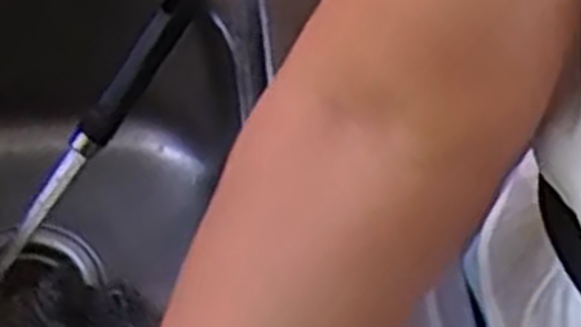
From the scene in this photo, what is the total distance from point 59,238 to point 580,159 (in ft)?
1.544

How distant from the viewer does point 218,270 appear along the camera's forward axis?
1.239 ft

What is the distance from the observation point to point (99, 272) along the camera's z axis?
74.3 centimetres

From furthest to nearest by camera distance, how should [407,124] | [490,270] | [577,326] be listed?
[490,270], [577,326], [407,124]

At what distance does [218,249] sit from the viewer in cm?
37.9

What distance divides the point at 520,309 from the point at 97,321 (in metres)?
0.339

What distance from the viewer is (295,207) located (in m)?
0.362

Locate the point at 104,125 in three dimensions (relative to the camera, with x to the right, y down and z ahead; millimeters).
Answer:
(-123, -25, 694)

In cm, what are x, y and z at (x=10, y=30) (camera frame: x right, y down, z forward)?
(-19.7, -9.4, 73.5)

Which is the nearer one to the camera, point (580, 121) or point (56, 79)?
point (580, 121)

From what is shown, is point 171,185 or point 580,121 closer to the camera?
point 580,121

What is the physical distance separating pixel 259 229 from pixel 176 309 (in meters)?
0.047

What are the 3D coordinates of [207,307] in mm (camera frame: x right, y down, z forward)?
(-30, 52, 378)

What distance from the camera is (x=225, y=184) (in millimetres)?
388

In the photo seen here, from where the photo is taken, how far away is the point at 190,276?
15.17 inches

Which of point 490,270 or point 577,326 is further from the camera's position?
point 490,270

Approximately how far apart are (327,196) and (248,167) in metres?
0.032

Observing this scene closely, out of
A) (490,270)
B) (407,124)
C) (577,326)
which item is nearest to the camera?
(407,124)

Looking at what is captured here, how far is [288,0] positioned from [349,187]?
18.37 inches

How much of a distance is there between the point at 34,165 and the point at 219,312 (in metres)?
0.457

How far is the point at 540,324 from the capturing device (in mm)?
414

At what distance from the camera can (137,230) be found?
776mm

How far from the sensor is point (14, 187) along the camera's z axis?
79.6cm
